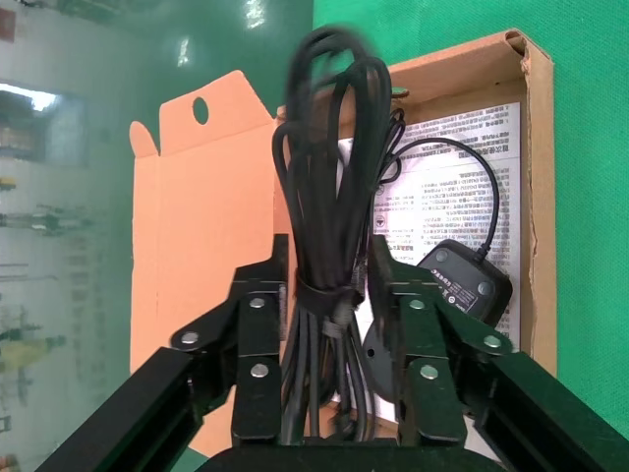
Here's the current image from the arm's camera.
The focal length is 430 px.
**How far off is the mouse at (465, 280) from the spot at (179, 396)?
[A] 32.1 cm
[B] 17.9 cm**
B

**How far into the scene is the white printed sheet at (456, 167), counting from the camera?
[A] 25.1 cm
[B] 8.3 cm
[C] 14.4 cm
[D] 43.8 cm**
A

**Under 40 cm from the camera, the mouse at (465, 280)?
[A] Yes
[B] No**
A

**In the actual world, the white printed sheet at (456, 167) is how far from the spot at (364, 155)?
[A] 24.5 cm
[B] 92.2 cm
[C] 12.6 cm
[D] 47.6 cm**
C

**The spot at (589, 347) nearer to the lens than the spot at (179, 396)?
[A] Yes
[B] No**
B

